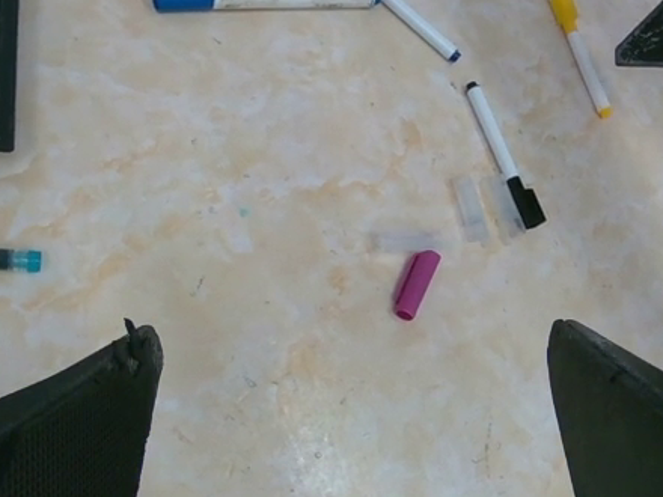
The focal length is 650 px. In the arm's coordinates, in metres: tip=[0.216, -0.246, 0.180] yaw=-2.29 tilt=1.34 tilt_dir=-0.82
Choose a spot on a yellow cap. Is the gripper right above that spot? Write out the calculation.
Yellow cap: at (562, 0)
Going straight down, the gripper lands at: (203, 446)
Error right in the image ≈ 0.232 m
Error up in the image ≈ 0.345 m
Image right, in the arm's axes = (cos(yaw), sin(yaw)) = (cos(-2.29), sin(-2.29)) = (-0.659, -0.752)
Image up, in the arm's axes = (-sin(yaw), cos(yaw)) = (0.752, -0.659)
Move = error right * image right + error up * image up = 0.232 * (-0.659, -0.752) + 0.345 * (0.752, -0.659) = (0.107, -0.402) m
Goal = tip + move = (0.216, -0.246) + (0.107, -0.402) = (0.323, -0.648) m
Length of the move = sqrt(0.107^2 + (-0.402)^2) = 0.416 m
Lined up (within 0.02 m)? 0.416 >= 0.02, so no
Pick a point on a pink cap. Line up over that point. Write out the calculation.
Pink cap: at (421, 268)
Going straight down, the gripper lands at: (203, 446)
Error right in the image ≈ 0.104 m
Error up in the image ≈ 0.099 m
Image right, in the arm's axes = (cos(yaw), sin(yaw)) = (cos(-2.29), sin(-2.29)) = (-0.659, -0.752)
Image up, in the arm's axes = (-sin(yaw), cos(yaw)) = (0.752, -0.659)
Move = error right * image right + error up * image up = 0.104 * (-0.659, -0.752) + 0.099 * (0.752, -0.659) = (0.006, -0.143) m
Goal = tip + move = (0.216, -0.246) + (0.006, -0.143) = (0.222, -0.389) m
Length of the move = sqrt(0.006^2 + (-0.143)^2) = 0.143 m
Lined up before moving (within 0.02 m)? 0.143 >= 0.02, so no
